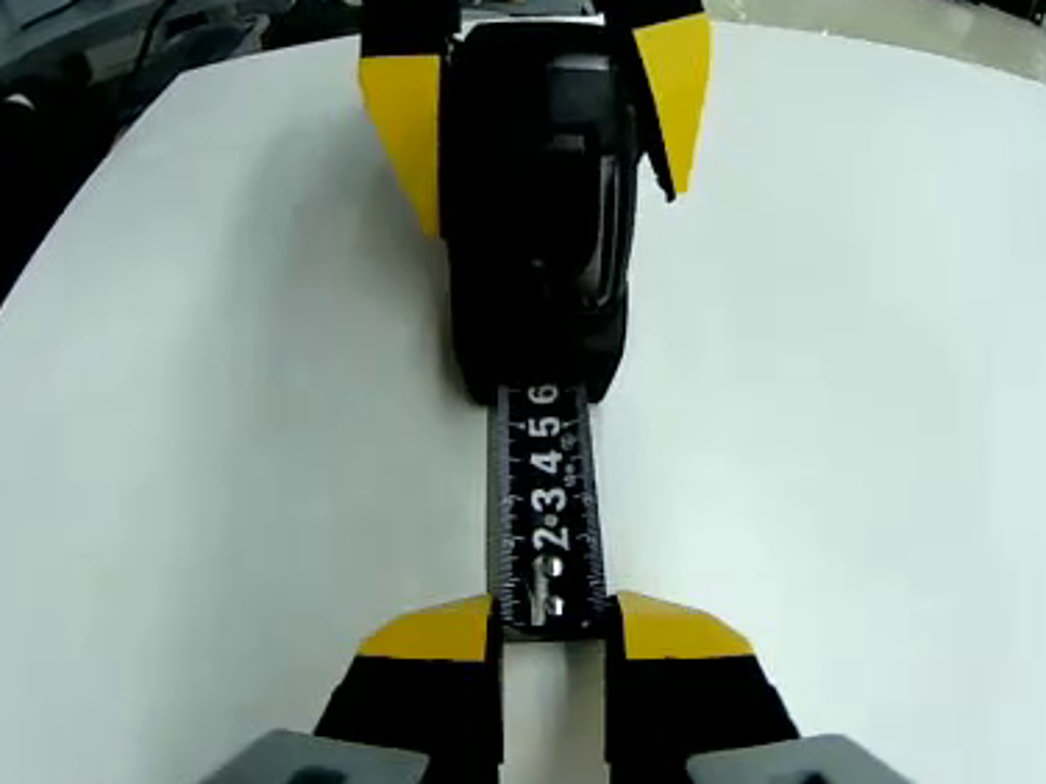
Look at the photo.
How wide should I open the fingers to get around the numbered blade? 22 mm.
